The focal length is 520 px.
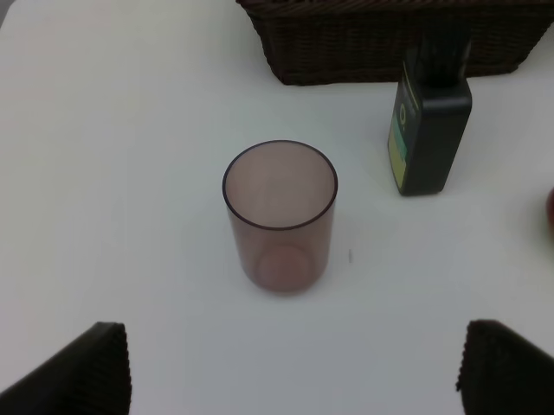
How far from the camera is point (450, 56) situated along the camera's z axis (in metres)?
0.342

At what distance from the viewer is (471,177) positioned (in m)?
0.456

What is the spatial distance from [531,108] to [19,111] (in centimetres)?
48.1

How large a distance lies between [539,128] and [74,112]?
432 millimetres

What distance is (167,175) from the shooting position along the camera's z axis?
44.9cm

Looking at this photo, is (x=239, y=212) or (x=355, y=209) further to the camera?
(x=355, y=209)

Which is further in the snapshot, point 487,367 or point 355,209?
point 355,209

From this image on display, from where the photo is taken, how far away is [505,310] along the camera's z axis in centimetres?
38.6

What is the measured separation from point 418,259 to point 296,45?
218mm

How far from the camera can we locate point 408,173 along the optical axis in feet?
1.361

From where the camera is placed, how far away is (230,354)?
361mm

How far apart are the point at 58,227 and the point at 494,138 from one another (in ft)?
1.260

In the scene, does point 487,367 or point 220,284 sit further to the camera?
point 220,284

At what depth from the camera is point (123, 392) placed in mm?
118

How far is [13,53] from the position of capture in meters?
0.541

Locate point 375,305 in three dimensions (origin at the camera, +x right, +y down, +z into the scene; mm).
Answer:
(68, 69, 385)

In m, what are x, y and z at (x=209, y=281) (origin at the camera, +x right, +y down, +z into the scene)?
(-0.054, 0.053, 0.392)
